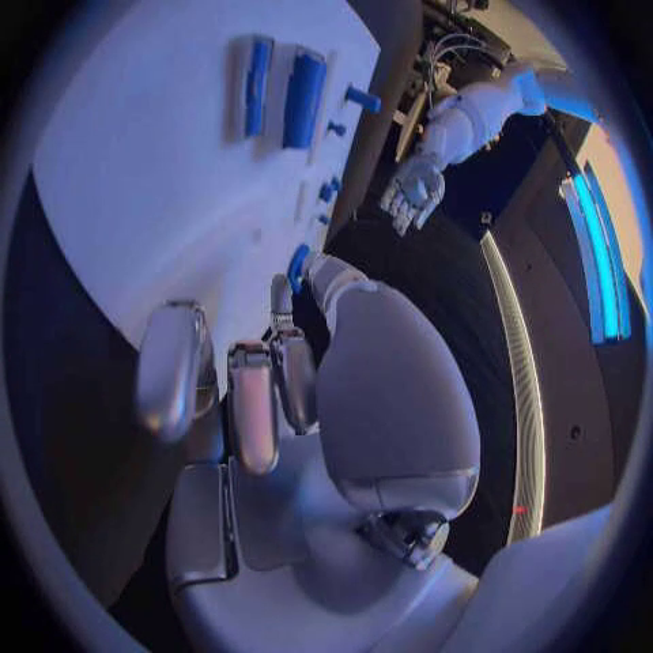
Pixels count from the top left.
Q1. Which of these two is further from the camera: the surface at x=295, y=182, the surface at x=463, y=299?
A1. The surface at x=463, y=299

Q2. Quick one: depth of the surface at x=465, y=227, in metres?
A2. About 2.020 m

Q3. Can you tell if the surface at x=306, y=180 is more than 0.29 m away from the camera? (yes/no)
A3. No

Q4. What's the z-distance of the surface at x=434, y=263 from the camera, in metres?
A4. About 1.348 m

Q5. Find the depth of the surface at x=244, y=327. (in metres)
A5. About 0.239 m

